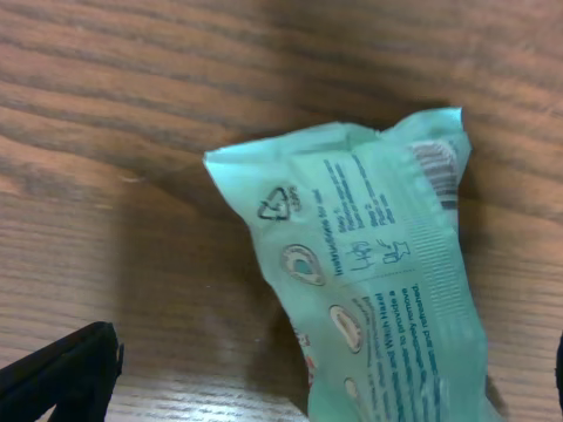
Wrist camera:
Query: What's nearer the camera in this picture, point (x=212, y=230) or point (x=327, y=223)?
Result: point (x=327, y=223)
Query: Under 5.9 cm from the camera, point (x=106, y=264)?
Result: no
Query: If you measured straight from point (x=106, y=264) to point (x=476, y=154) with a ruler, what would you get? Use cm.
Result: around 13.8 cm
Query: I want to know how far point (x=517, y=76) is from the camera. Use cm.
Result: around 13.9 cm
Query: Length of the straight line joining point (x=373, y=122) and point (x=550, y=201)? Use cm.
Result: around 7.3 cm
